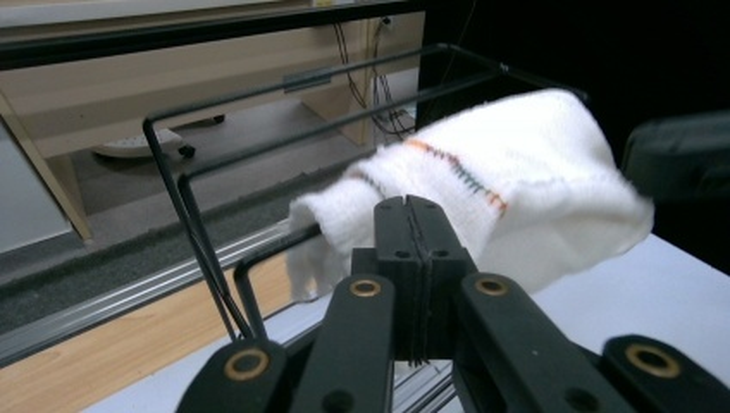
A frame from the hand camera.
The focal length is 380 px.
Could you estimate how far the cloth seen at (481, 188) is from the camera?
approximately 11.4 centimeters

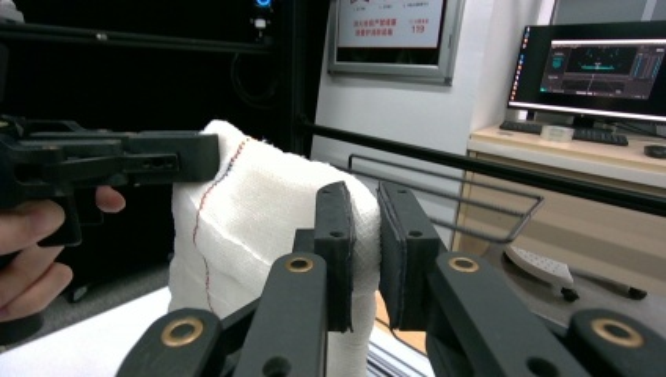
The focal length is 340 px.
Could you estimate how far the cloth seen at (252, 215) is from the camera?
approximately 15.8 centimeters

